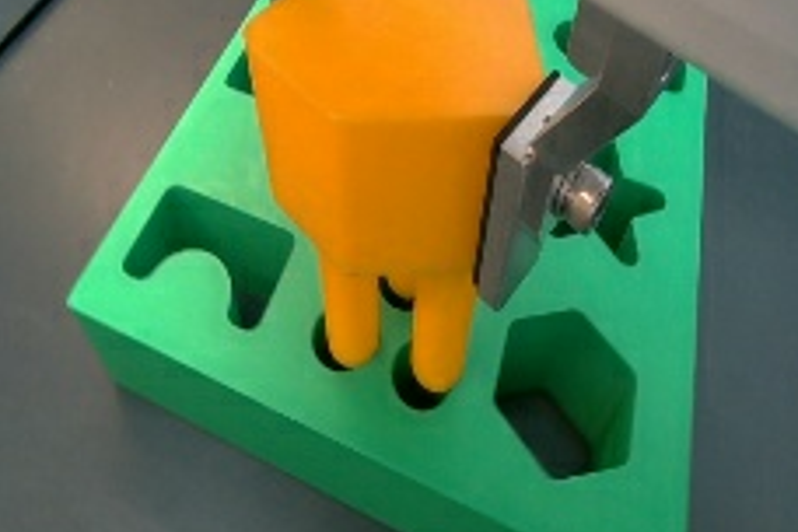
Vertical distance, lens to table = 0.226m
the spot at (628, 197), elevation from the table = 0.042m
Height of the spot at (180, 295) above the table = 0.049m
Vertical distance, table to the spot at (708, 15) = 0.190m
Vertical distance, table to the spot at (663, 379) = 0.050m
